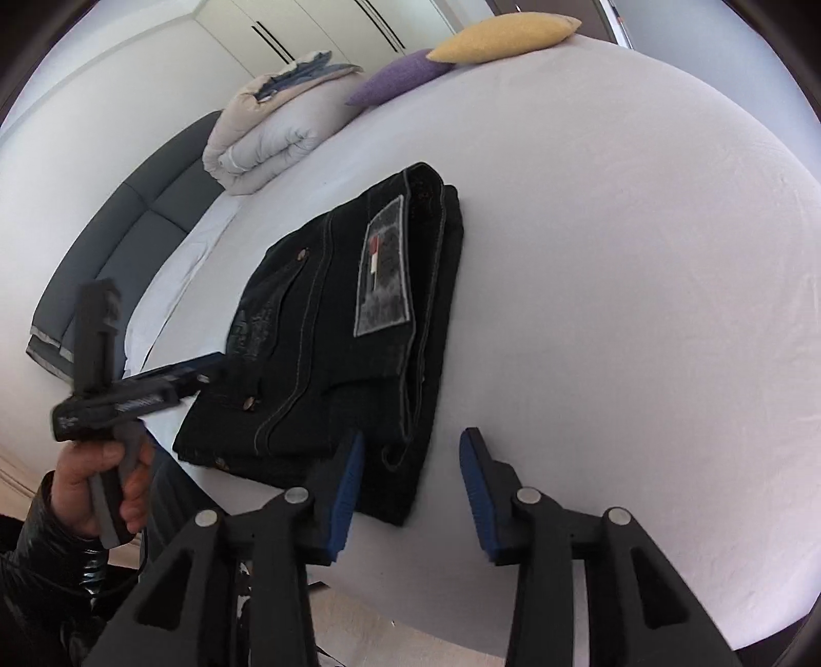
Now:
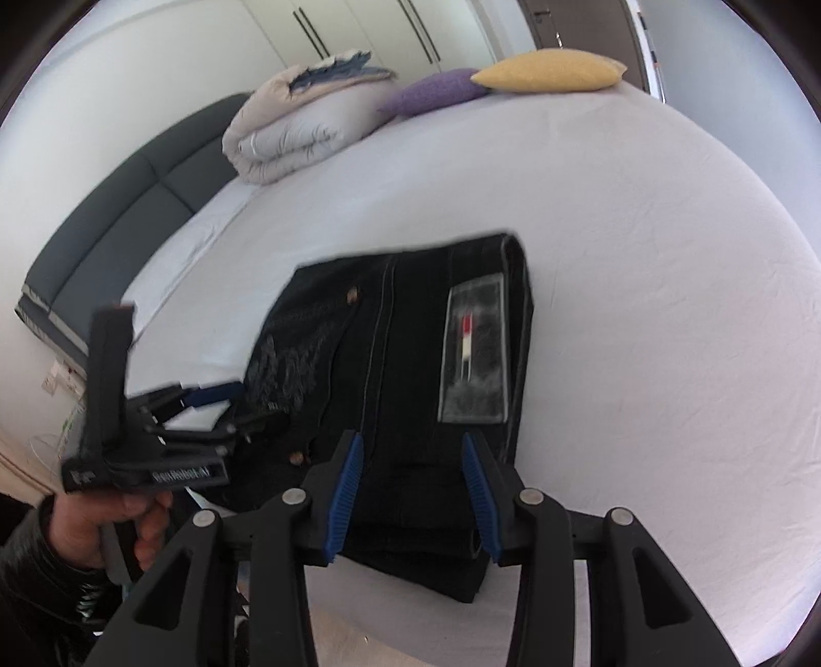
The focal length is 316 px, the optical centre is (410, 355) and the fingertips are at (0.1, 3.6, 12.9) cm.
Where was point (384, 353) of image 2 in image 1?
[320, 295]
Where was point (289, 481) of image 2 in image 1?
[244, 426]
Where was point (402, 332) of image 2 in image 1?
[334, 271]
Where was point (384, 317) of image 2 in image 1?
[323, 266]
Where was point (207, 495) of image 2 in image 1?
[181, 452]
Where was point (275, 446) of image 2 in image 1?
[232, 396]
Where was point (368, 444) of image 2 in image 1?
[305, 375]
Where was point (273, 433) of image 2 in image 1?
[230, 382]
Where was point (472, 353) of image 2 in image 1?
[377, 268]
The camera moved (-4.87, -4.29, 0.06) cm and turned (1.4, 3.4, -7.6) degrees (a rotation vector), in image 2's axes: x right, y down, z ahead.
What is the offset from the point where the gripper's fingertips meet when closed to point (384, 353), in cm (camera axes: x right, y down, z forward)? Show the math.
In image 1: (320, 295)
Lens distortion: small
Corrected for the turn = (320, 295) rotated by (-1.4, -3.4, 7.6) degrees = (308, 289)
Parallax in x = 308 - 384 = -76 px
Pixels from centre = 308 - 410 = -102 px
Depth = (focal length * move right - pixels from centre * move ahead) / parallax = (316 * (-4.87) - (-102) * 0.06) / (-76) = (-1538.92 - (-6.12)) / (-76) = -1532.8 / (-76) = 20.2 cm
Right of the camera = (x - centre x) * depth / focal length = (384 - 410) * 20.2 / 316 = -1.7 cm
Down from the camera = (y - centre y) * depth / focal length = (353 - 355) * 20.2 / 316 = -0.1 cm
From the fingertips = (right, down, depth) - fingertips = (-1.7, -0.1, 20.2) - (0.1, 3.6, 12.9) = (-1.8, -3.7, 7.3) cm
If I closed now, would that point be between the fingertips? no
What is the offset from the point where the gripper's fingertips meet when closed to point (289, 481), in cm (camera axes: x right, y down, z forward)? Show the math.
In image 1: (244, 426)
Lens distortion: too large to triangulate
Depth by eye ≈ 17.9 cm
Right of the camera ≈ -7.7 cm
Down from the camera ≈ 7.9 cm
From the fingertips = (right, down, depth) - fingertips = (-7.7, 7.9, 17.9) - (0.1, 3.6, 12.9) = (-7.8, 4.3, 5.0) cm
If I closed now, would that point be between the fingertips? no
